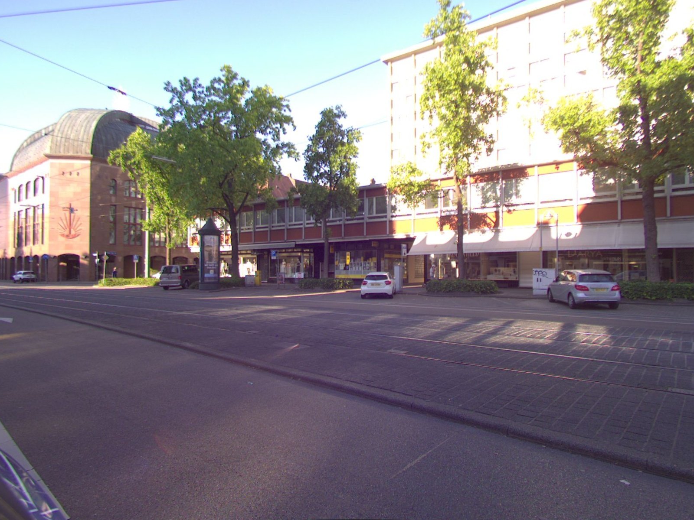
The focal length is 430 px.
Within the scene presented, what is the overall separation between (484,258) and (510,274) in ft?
7.24

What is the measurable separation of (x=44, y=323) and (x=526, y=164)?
25626mm

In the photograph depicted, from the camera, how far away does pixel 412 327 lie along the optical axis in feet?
32.9

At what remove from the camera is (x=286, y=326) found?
1046 cm

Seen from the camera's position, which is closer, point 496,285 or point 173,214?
point 496,285

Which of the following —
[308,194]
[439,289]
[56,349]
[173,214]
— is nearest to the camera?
[56,349]

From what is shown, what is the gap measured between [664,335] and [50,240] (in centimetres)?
6658

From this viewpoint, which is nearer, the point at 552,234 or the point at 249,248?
the point at 552,234

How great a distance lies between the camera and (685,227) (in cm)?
2196

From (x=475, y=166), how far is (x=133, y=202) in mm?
53715

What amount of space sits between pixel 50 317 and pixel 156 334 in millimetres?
6741

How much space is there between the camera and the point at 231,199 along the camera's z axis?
37973 mm

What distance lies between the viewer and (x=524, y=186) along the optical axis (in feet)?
90.3

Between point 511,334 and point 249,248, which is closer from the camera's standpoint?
point 511,334

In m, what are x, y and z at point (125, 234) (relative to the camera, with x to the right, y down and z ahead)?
(-34.98, -3.91, 69.25)

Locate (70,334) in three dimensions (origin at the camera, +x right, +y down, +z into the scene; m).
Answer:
(-6.15, 1.62, 9.80)

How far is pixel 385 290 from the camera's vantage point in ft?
76.3

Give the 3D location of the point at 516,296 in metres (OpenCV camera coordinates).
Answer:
(9.08, 1.91, 22.95)

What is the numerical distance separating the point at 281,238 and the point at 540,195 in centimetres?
2314

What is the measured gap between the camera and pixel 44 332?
1023 centimetres

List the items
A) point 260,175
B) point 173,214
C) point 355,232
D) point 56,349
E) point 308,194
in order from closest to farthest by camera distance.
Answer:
point 56,349 → point 308,194 → point 260,175 → point 355,232 → point 173,214

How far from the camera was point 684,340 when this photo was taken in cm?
781

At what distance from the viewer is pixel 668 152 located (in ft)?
68.4
